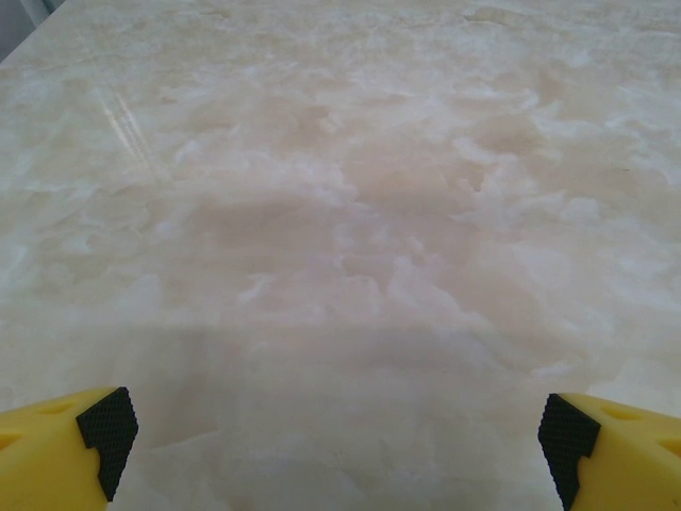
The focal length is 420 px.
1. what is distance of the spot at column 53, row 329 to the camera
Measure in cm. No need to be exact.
Estimated at 17 cm.
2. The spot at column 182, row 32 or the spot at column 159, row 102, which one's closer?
The closer one is the spot at column 159, row 102.
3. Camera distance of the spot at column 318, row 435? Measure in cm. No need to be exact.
The depth is 14 cm.
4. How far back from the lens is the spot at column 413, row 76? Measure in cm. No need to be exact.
Close to 27 cm.
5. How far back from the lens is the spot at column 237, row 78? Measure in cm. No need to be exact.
It's roughly 28 cm from the lens.
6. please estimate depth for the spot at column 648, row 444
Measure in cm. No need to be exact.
7 cm from the camera.
